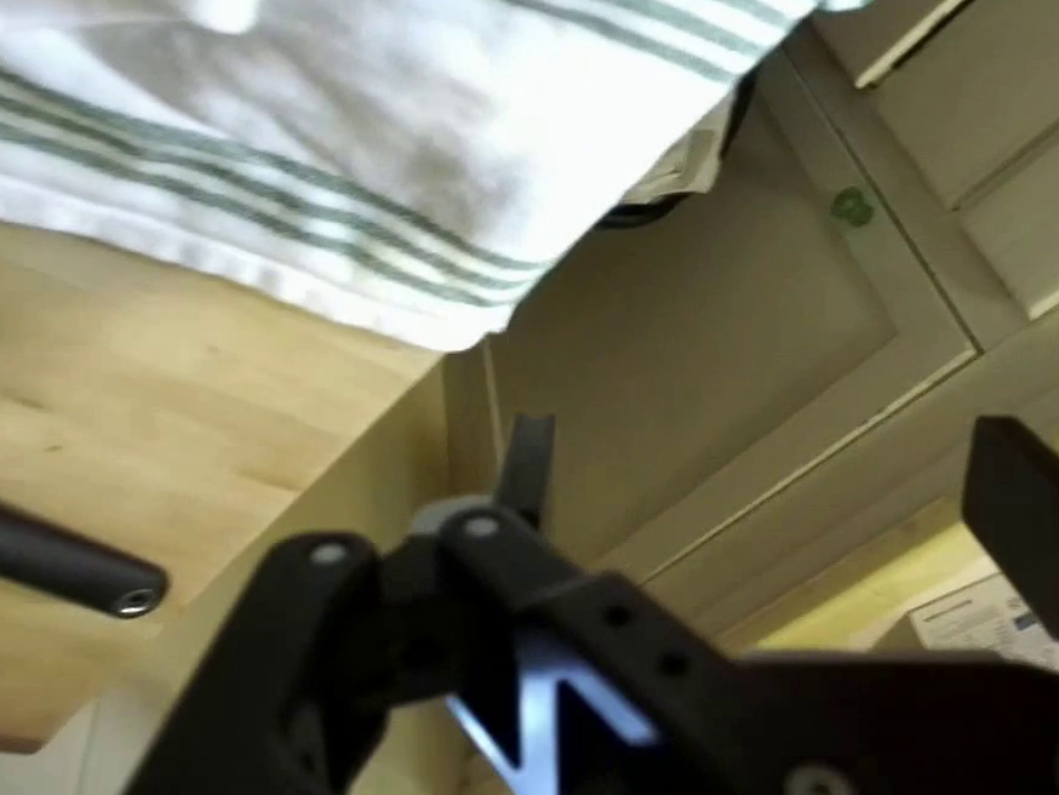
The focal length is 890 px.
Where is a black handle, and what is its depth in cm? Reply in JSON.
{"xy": [30, 547], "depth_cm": 39.6}
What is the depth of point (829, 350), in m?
0.737
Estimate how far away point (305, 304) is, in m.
0.329
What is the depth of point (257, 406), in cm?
37.0
